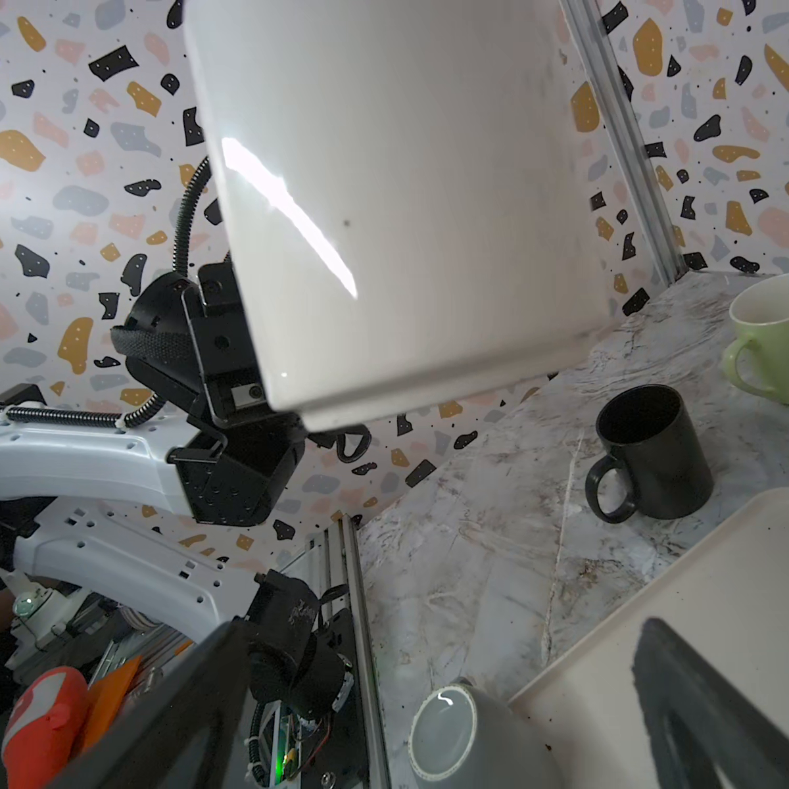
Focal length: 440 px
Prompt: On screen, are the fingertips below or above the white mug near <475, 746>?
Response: above

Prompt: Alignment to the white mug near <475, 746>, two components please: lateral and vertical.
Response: right 2.2 cm / down 21.1 cm

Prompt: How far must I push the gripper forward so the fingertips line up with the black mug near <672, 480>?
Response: 26.3 cm

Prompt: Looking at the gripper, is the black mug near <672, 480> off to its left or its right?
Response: right

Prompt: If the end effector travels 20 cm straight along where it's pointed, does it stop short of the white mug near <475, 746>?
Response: no

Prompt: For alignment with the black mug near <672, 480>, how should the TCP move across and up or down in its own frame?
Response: right 21.5 cm / down 16.3 cm

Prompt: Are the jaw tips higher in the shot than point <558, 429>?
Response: no

